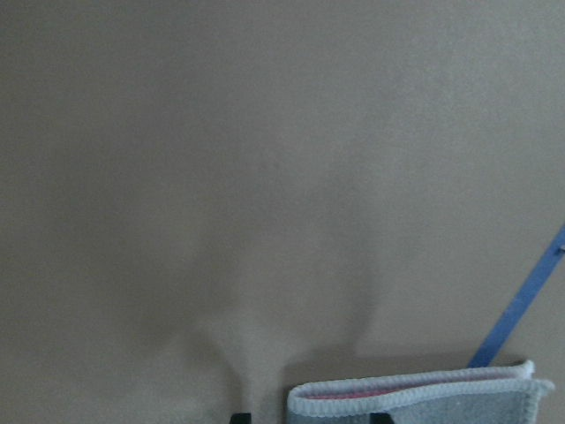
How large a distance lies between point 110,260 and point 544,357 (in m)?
0.198

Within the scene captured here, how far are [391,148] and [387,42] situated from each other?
43 millimetres

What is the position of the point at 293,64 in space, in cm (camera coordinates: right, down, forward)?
(0.4, -5.7, 15.8)

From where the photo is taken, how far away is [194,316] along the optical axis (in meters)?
0.157

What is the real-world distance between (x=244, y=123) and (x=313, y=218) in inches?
1.82

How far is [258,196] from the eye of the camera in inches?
6.25

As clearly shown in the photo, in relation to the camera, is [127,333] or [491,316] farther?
[491,316]

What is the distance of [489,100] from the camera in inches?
7.08

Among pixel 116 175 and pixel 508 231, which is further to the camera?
pixel 508 231

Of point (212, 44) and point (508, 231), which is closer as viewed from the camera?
point (212, 44)

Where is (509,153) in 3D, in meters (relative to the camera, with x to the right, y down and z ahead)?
(0.102, -0.027, 0.183)

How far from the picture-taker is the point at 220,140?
153mm

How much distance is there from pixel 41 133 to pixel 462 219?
169 mm

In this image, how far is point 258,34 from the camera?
0.154 meters

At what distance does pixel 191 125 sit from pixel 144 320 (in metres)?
0.074

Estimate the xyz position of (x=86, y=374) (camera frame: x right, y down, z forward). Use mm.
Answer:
(-71, 58, 149)

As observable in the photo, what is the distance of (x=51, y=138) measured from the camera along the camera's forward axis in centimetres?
13.9

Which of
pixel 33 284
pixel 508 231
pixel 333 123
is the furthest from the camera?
pixel 508 231

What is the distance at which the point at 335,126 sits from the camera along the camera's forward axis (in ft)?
0.538

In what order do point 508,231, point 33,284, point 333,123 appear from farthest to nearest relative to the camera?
point 508,231
point 333,123
point 33,284

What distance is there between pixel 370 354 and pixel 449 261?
0.176 feet

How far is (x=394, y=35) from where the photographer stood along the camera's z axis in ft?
0.548

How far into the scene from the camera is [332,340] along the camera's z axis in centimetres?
17.1
